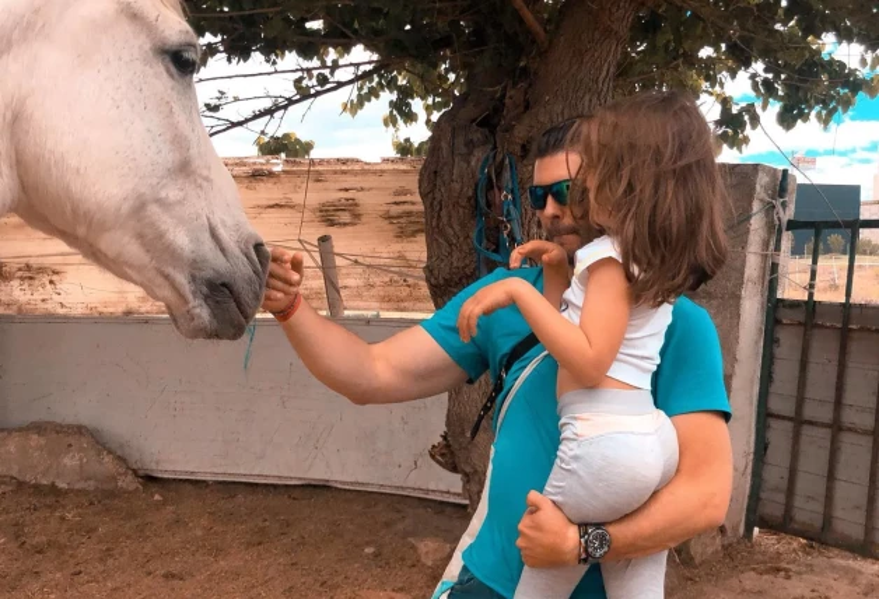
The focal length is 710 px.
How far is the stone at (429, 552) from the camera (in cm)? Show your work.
Edge pixels: (412, 546), (453, 546)
Real size ≈ 22.8 cm
Size in pixels = 453 − 412 = 41 px
Distance from the camera = focal length × real size ÷ size in pixels = 710 × 22.8 ÷ 41 = 394.8 cm
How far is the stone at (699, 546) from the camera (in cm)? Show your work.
Edge pixels: (675, 556), (723, 536)
Real size ≈ 28.1 cm
Size in pixels = √((723 − 675)² + (556 − 536)²) = 52 px
Distance from the camera = focal length × real size ÷ size in pixels = 710 × 28.1 ÷ 52 = 383.7 cm
